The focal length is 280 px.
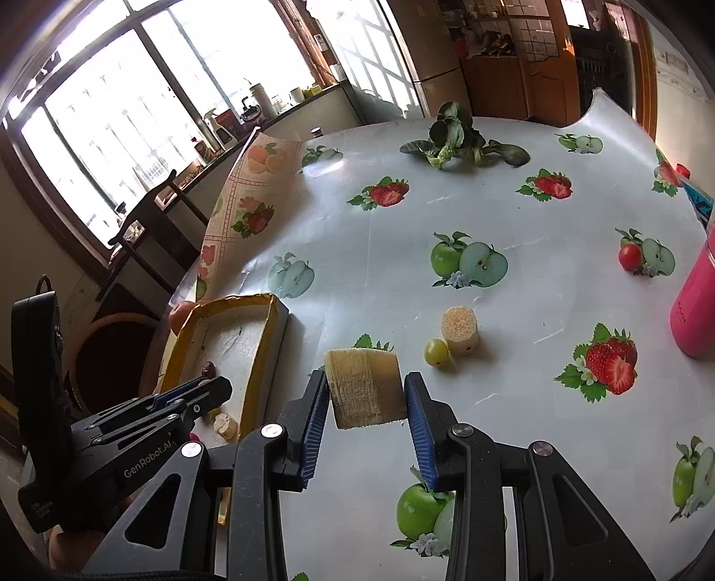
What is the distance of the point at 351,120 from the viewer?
1.53 metres

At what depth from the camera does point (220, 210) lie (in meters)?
0.46

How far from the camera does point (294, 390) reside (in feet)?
0.97

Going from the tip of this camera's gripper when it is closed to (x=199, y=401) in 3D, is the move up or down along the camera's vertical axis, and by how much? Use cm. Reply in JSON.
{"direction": "down", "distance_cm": 2.3}

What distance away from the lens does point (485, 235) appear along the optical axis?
1.009 feet

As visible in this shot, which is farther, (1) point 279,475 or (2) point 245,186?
(2) point 245,186

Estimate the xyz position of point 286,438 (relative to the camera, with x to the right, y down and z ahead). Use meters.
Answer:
(-0.024, 0.041, 0.077)

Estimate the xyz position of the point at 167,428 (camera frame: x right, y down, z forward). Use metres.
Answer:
(-0.093, 0.057, 0.095)

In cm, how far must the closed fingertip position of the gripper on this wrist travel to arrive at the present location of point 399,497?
14.1

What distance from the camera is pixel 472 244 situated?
30.7 cm

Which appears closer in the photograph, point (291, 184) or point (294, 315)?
point (294, 315)

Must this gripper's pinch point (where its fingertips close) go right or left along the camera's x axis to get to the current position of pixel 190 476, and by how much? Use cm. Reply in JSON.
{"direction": "left", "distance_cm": 4.9}

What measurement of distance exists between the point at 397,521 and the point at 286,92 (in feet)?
6.00

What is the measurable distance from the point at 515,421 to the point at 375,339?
168 mm

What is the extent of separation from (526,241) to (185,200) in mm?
1353

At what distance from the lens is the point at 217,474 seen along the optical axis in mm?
63

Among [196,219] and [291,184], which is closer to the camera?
[291,184]

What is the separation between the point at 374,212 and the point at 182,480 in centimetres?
38.5

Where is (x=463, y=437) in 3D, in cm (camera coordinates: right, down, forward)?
(3.0, 4.0, 7.4)

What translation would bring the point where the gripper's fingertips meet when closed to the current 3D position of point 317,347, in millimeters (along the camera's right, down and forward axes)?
(-58, 10, 192)

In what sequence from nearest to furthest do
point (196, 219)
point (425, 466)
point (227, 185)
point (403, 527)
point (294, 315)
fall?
point (425, 466) → point (403, 527) → point (294, 315) → point (227, 185) → point (196, 219)

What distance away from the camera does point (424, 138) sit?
426 millimetres

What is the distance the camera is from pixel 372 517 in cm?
18.6

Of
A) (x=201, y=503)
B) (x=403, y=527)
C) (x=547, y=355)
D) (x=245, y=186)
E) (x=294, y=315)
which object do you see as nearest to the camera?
(x=201, y=503)

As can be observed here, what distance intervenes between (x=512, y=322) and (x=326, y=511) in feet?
0.83

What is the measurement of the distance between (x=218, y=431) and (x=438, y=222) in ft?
1.26

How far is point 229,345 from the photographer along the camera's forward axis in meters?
0.38
